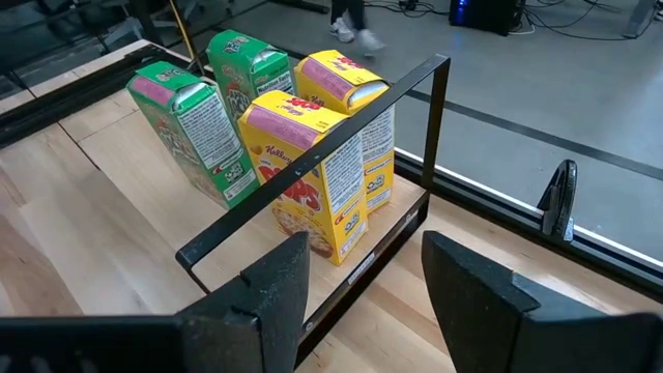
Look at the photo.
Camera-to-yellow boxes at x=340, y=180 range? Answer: Roughly 0.217 metres.
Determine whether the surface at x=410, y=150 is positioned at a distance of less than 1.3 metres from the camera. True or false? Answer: False.
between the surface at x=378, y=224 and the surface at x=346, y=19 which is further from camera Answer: The surface at x=346, y=19.
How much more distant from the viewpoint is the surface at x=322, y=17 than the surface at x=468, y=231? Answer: Roughly 2.817 metres.
